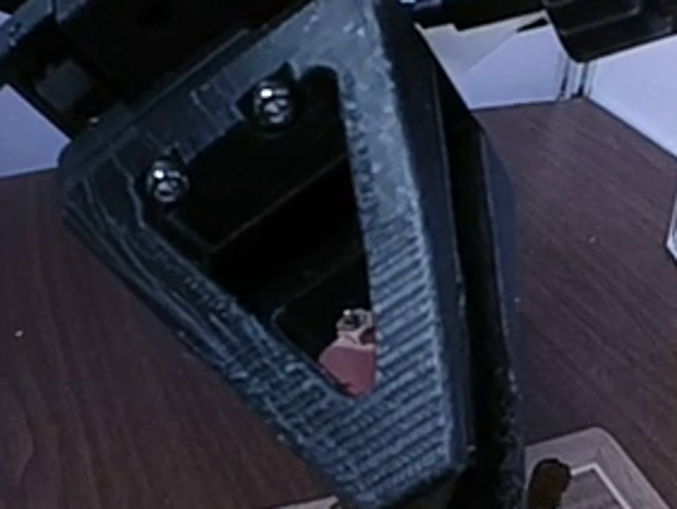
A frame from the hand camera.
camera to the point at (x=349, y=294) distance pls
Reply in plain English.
As far as I can tell, the point at (x=349, y=294) is 15.3 cm from the camera.
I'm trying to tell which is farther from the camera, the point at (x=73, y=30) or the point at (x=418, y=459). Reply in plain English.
In this photo, of the point at (x=73, y=30) and the point at (x=418, y=459), the more distant one is the point at (x=73, y=30).
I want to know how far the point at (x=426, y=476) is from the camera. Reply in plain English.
The estimated depth of the point at (x=426, y=476) from the camera is 9.4 cm.
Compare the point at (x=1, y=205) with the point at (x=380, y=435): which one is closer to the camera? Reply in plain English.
Between the point at (x=1, y=205) and the point at (x=380, y=435), the one closer to the camera is the point at (x=380, y=435).
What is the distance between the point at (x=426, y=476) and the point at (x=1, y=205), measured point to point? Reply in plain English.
The distance separating the point at (x=426, y=476) and the point at (x=1, y=205) is roughly 56.3 cm.
